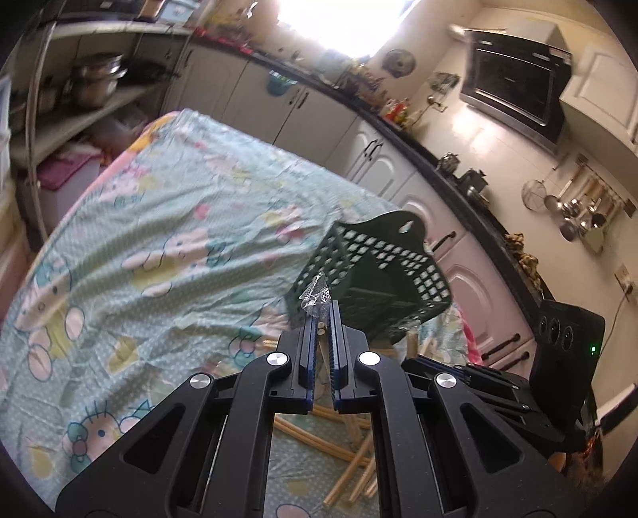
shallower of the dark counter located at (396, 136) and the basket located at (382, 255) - the basket
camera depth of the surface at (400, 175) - 40.0in
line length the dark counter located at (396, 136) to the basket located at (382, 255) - 39.9in
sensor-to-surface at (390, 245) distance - 11.0in
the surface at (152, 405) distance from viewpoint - 5.3in
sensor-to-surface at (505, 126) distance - 40.1in
